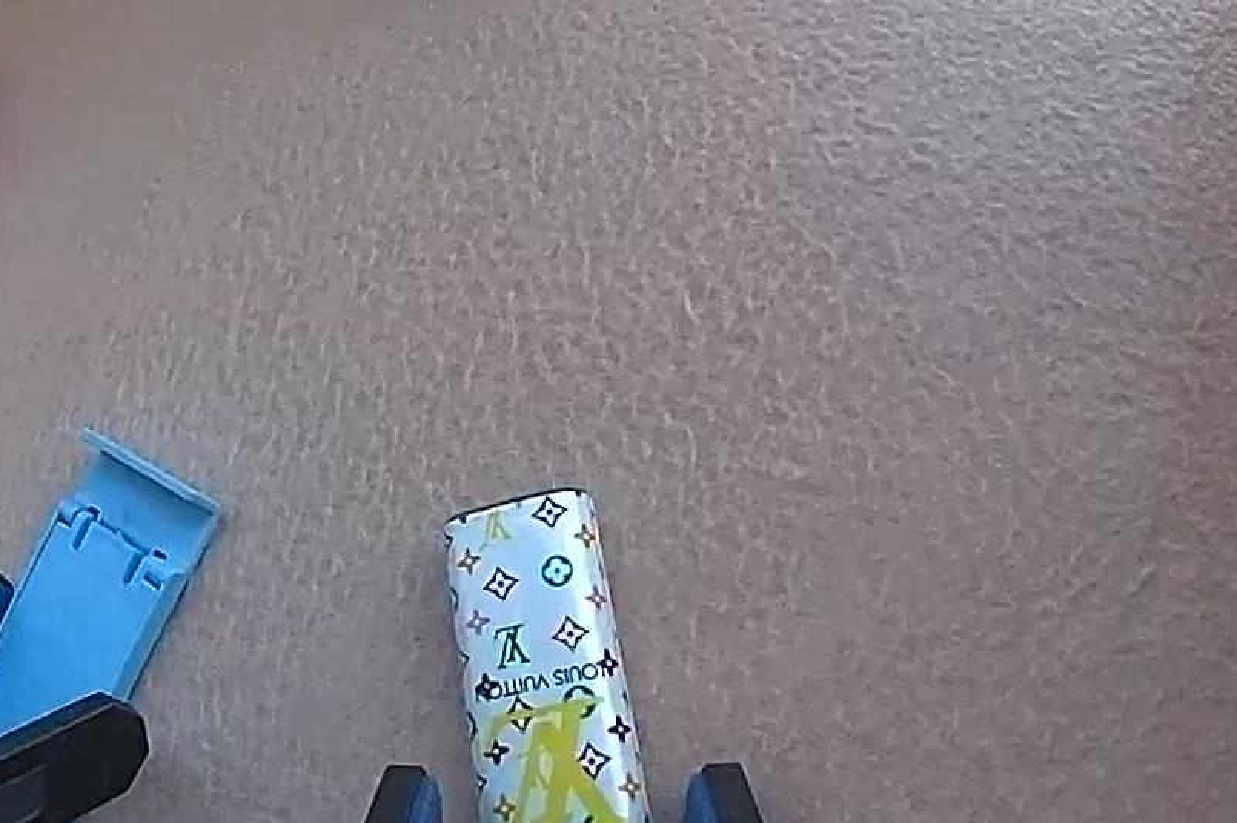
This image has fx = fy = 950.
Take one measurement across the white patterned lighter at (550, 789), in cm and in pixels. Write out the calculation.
Real size ≈ 2.3 cm
Edge pixels: (479, 801), (644, 775)
Size in pixels = √((644 − 479)² + (801 − 775)²) = 167 px
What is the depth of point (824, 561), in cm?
13.2
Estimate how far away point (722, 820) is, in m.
0.11
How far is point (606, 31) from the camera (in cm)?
17.3
